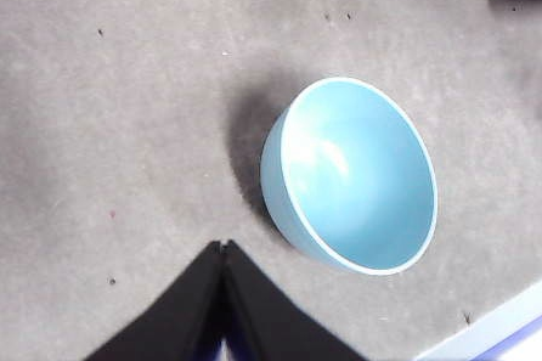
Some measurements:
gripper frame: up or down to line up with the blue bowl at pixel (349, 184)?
Down
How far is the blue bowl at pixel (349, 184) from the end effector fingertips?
Roughly 11 inches
